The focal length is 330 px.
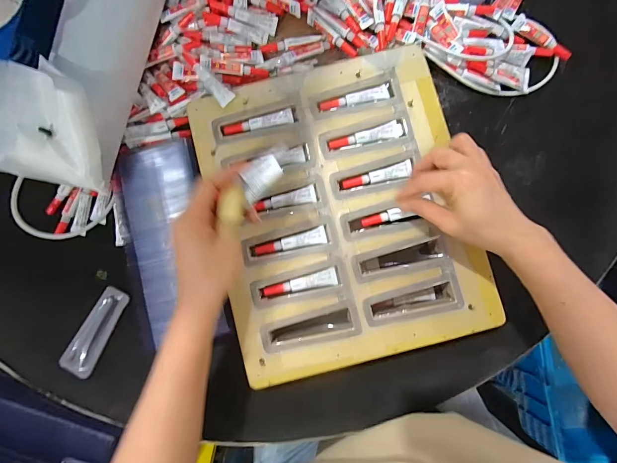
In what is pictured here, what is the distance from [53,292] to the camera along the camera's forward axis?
464 millimetres

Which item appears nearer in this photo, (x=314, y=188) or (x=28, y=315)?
(x=314, y=188)

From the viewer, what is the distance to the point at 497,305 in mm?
369

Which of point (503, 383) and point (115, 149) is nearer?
point (115, 149)

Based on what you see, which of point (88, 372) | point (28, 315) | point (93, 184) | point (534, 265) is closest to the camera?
point (534, 265)

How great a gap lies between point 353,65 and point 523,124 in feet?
0.762

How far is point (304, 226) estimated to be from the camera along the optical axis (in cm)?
38.4

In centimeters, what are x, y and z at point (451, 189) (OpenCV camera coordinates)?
(13.2, -3.9, 30.6)

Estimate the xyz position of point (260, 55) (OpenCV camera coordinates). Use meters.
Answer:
(-0.063, -0.229, 0.430)

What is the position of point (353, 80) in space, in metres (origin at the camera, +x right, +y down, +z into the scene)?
(0.054, -0.183, 0.401)

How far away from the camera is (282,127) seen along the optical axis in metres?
0.400

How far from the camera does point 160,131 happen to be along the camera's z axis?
41.4 cm

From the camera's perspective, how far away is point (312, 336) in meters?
0.371

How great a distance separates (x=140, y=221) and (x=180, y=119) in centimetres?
13.9

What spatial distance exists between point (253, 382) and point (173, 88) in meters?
0.367

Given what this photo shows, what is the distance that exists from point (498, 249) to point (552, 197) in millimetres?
191

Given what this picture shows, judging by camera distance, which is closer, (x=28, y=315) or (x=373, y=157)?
(x=373, y=157)

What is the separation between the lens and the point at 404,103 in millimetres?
394

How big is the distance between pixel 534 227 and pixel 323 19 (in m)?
0.349

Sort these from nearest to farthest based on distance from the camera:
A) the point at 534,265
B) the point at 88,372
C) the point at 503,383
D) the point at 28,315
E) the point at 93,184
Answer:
the point at 534,265, the point at 93,184, the point at 88,372, the point at 28,315, the point at 503,383

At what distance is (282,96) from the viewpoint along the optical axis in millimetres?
403

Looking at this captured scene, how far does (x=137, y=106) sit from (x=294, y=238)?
25.9 centimetres

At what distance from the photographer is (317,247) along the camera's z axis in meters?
0.383
